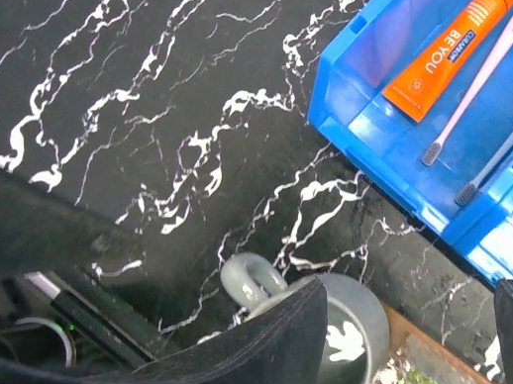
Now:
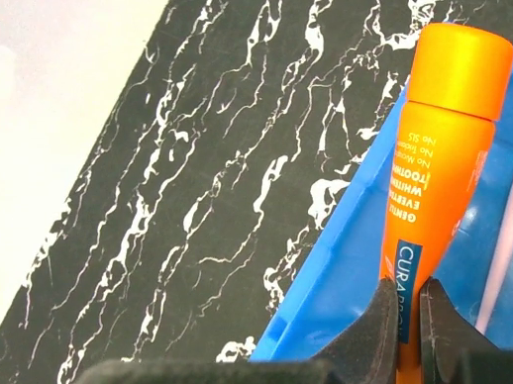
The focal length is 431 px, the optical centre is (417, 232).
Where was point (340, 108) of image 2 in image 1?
out of view
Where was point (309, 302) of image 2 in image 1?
[382, 14]
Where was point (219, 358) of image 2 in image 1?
[225, 105]
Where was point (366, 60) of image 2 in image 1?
out of view
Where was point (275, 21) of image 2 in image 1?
out of view
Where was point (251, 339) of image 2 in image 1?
[260, 93]
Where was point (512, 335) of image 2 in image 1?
[484, 117]
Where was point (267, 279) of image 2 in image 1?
[284, 44]
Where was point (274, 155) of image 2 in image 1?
out of view
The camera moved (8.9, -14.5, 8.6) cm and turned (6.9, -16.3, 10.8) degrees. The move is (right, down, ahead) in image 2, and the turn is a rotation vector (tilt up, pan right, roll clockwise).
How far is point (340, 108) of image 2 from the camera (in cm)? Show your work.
Same point in image 1: out of view, so can't triangulate
Depth by eye ≈ 34.6 cm
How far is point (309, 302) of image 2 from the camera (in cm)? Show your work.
Same point in image 1: (382, 14)
Lens distortion: small
With the camera's turn undone = (382, 14) rotated by (-6.9, 16.3, -10.8) degrees = (470, 73)
Parallax in y = 73 - 302 = -229 px
Pixels from centre = 73 - 232 = -159 px
Depth = (focal length · move down - pixels from centre · move ahead) / parallax = (431 · (-14.5) - (-159) · 8.6) / (-229) = (-6249.5 - (-1367.4)) / (-229) = -4882.1 / (-229) = 21.3 cm
